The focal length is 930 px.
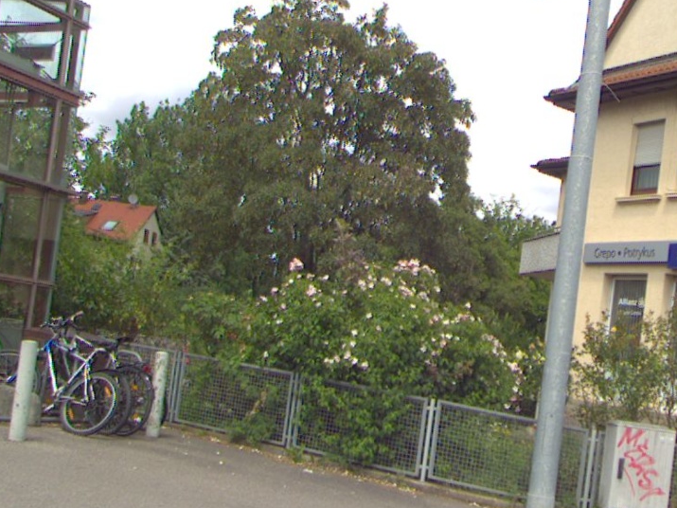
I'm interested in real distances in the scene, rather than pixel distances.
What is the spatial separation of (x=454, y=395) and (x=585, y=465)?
1.74 metres

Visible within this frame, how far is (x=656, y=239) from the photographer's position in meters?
17.8

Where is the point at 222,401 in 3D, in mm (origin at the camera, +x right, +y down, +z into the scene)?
(-1428, 1777, 11706)

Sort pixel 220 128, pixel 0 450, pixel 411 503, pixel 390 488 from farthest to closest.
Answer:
pixel 220 128, pixel 390 488, pixel 411 503, pixel 0 450

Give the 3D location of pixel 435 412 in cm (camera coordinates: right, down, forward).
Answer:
(102, 161, 969)

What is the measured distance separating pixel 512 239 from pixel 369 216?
36.8 metres

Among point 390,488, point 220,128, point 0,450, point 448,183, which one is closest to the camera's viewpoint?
point 0,450

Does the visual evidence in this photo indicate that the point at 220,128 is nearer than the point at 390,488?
No

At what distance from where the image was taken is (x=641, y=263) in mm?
17902

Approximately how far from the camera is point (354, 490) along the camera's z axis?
29.4 ft

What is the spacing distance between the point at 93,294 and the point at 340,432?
169 inches

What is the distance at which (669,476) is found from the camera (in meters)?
8.85

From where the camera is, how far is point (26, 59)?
12503 mm

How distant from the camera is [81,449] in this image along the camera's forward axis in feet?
28.4

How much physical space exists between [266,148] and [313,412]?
28236 mm

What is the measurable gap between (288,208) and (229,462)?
26.7 meters

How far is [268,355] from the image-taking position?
10728mm

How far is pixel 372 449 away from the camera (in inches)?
384

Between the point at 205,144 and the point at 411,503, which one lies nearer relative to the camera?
the point at 411,503

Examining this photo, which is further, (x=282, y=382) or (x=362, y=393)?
(x=282, y=382)

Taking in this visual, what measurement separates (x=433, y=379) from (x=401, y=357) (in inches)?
16.4

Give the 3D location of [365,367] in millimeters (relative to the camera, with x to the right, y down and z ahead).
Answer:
(304, 1168, 9930)

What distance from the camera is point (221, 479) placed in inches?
327
